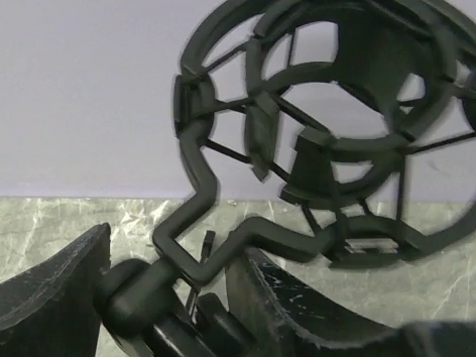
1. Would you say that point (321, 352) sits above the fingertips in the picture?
no
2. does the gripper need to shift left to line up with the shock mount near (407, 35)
no
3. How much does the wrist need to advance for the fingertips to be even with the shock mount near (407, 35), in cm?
2.3 centimetres
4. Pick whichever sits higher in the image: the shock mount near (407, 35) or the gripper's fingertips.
the shock mount near (407, 35)
